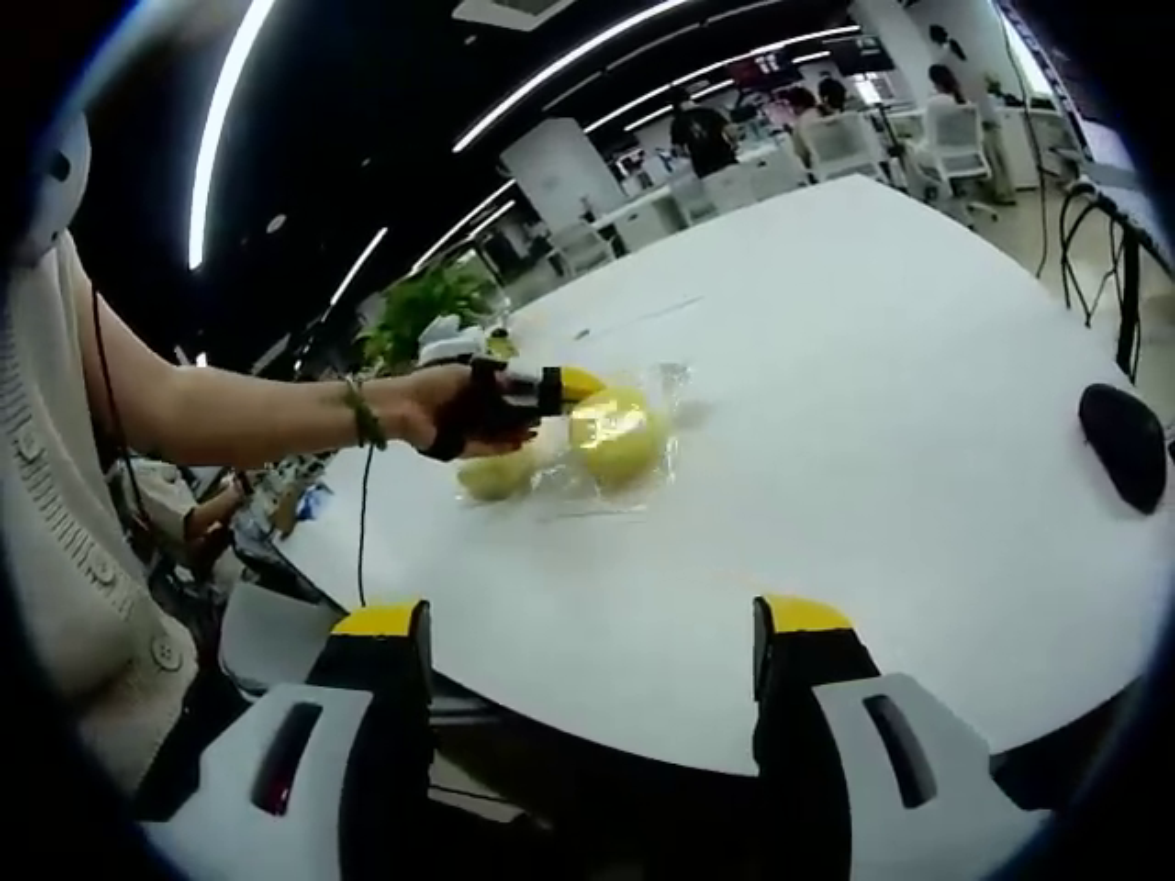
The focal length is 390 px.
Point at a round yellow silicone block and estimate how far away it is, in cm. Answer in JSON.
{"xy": [617, 435], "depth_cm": 32.2}
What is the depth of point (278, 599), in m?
0.40
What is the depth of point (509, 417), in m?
0.35
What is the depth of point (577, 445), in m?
0.34
